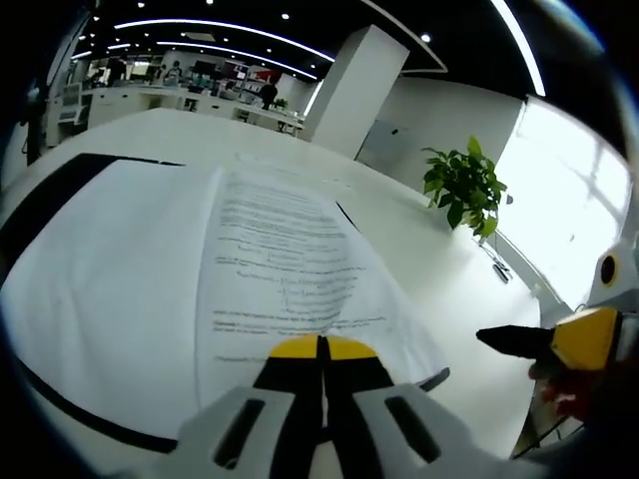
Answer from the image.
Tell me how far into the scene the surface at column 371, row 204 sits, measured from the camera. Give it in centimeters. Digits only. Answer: 46.7
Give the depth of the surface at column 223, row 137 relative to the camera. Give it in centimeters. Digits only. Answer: 45.3
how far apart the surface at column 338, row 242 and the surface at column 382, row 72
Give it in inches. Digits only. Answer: 120.7
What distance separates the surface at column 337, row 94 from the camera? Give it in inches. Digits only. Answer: 86.5
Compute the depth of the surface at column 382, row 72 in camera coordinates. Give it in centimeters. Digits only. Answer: 210.1
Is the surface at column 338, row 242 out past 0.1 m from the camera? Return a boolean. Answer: True
